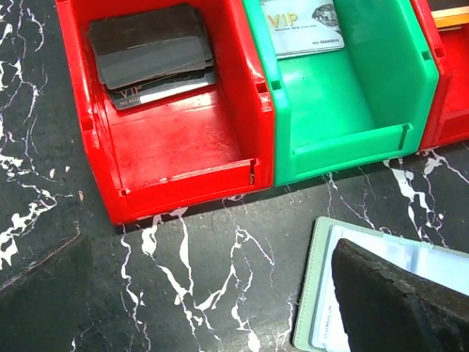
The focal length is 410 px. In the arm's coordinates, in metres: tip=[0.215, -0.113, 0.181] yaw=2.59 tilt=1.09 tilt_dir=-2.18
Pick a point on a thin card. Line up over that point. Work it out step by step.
Thin card: pixel (301, 18)
Spot straight below the gripper: (186, 266)
Offset right in the picture ≈ 0.096 m
Offset up in the picture ≈ 0.214 m
Picture right, in the arm's axes = (cos(yaw), sin(yaw)) = (cos(2.59), sin(2.59)) = (-0.852, 0.524)
Picture up, in the arm's axes = (-sin(yaw), cos(yaw)) = (-0.524, -0.852)
Move = offset right · picture right + offset up · picture up = 0.096 · (-0.852, 0.524) + 0.214 · (-0.524, -0.852) = (-0.194, -0.132) m
New position = tip + move = (0.215, -0.113) + (-0.194, -0.132) = (0.021, -0.245) m
Distance to move = √((-0.194)² + (-0.132)²) = 0.235 m
Lined up already (within 0.02 m)? 0.235 ≥ 0.02, so no
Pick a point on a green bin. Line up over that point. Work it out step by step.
Green bin: pixel (353, 91)
Spot straight below the gripper: (186, 266)
Offset right in the picture ≈ 0.142 m
Offset up in the picture ≈ 0.149 m
Picture right, in the arm's axes = (cos(yaw), sin(yaw)) = (cos(2.59), sin(2.59)) = (-0.852, 0.524)
Picture up, in the arm's axes = (-sin(yaw), cos(yaw)) = (-0.524, -0.852)
Move = offset right · picture right + offset up · picture up = 0.142 · (-0.852, 0.524) + 0.149 · (-0.524, -0.852) = (-0.199, -0.053) m
New position = tip + move = (0.215, -0.113) + (-0.199, -0.053) = (0.016, -0.166) m
Distance to move = √((-0.199)² + (-0.053)²) = 0.206 m
Lined up already (within 0.02 m)? 0.206 ≥ 0.02, so no
